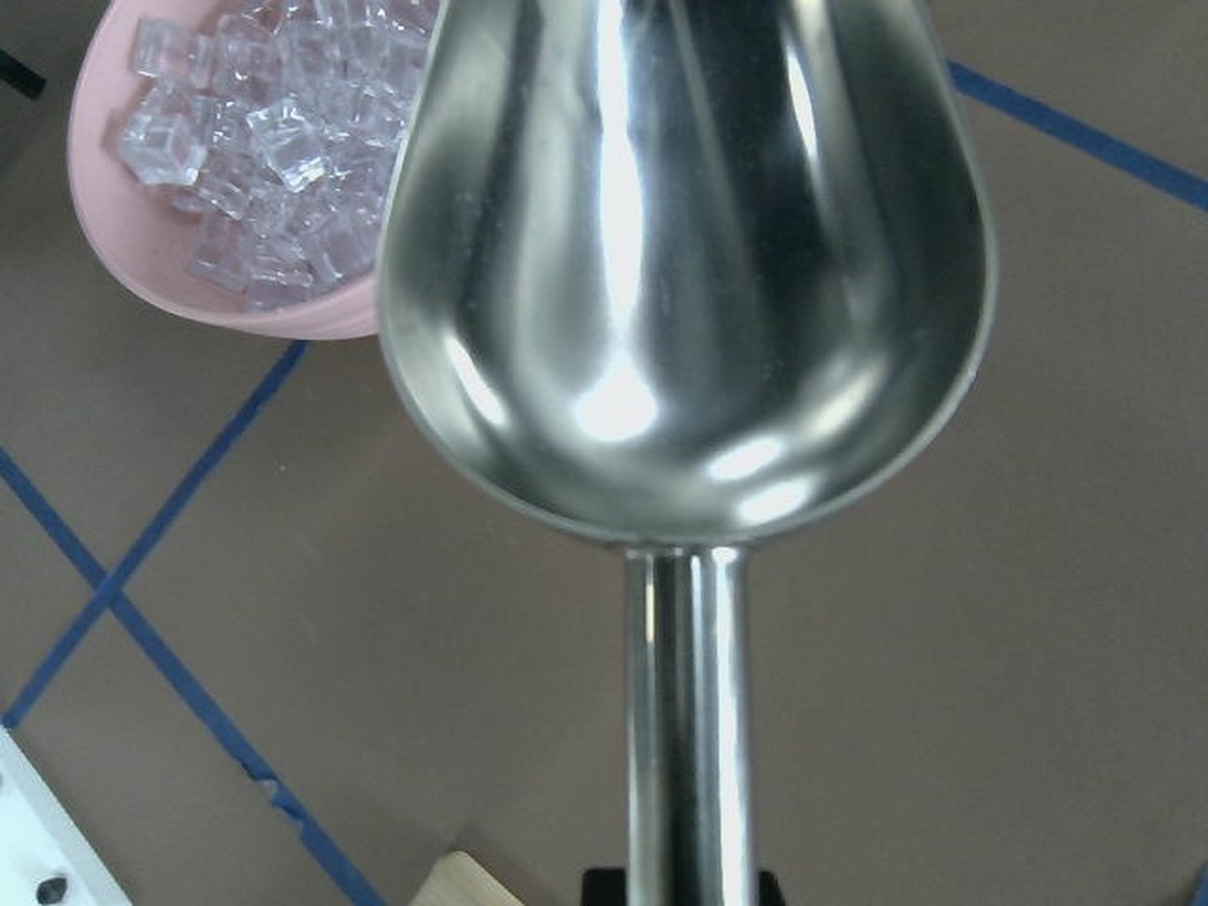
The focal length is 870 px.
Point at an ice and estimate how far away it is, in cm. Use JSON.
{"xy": [170, 51], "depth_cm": 36.1}
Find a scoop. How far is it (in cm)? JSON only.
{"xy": [686, 278], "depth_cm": 17.2}
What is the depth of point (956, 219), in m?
0.164
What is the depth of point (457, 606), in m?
0.355
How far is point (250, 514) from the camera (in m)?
0.393
